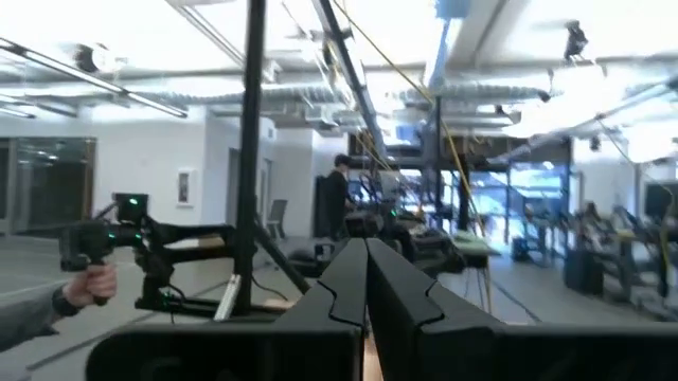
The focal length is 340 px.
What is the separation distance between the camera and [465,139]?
5.14 meters

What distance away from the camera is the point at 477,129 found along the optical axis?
5121 mm

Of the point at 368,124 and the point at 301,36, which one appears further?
the point at 368,124

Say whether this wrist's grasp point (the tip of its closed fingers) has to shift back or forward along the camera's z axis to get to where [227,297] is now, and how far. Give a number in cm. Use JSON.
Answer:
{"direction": "forward", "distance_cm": 64.6}

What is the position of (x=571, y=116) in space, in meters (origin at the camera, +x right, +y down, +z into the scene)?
(3.371, -1.098, 4.865)

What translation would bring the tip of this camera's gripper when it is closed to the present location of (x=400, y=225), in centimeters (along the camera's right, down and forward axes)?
(12.7, 5.1, 62.3)

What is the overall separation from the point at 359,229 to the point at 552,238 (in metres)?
5.20

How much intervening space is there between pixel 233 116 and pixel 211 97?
570 millimetres

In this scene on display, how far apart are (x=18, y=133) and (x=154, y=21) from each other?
3.25m

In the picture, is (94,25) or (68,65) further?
(68,65)

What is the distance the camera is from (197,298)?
88.9 centimetres

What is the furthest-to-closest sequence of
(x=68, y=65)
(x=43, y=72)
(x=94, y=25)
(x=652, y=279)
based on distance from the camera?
1. (x=43, y=72)
2. (x=68, y=65)
3. (x=94, y=25)
4. (x=652, y=279)

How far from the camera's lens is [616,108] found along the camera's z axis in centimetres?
450.7

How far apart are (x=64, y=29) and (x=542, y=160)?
20.953 feet

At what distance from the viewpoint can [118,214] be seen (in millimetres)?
816

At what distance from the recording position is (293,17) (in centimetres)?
377.2

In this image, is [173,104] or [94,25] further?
[173,104]

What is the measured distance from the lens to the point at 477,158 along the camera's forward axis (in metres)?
5.13

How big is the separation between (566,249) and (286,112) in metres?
4.50

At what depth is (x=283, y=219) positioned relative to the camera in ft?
17.62

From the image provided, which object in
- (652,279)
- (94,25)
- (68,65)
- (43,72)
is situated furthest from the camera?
(43,72)

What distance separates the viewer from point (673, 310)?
3183 mm

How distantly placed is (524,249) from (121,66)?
20.608 feet

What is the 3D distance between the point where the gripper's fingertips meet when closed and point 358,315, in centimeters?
4.9

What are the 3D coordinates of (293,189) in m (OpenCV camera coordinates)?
(-0.693, -0.058, 5.639)

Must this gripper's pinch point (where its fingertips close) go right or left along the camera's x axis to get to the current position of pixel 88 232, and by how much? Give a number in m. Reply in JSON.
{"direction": "left", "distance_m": 0.564}

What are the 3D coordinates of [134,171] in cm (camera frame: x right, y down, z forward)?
(-324.8, -34.7, 547.7)
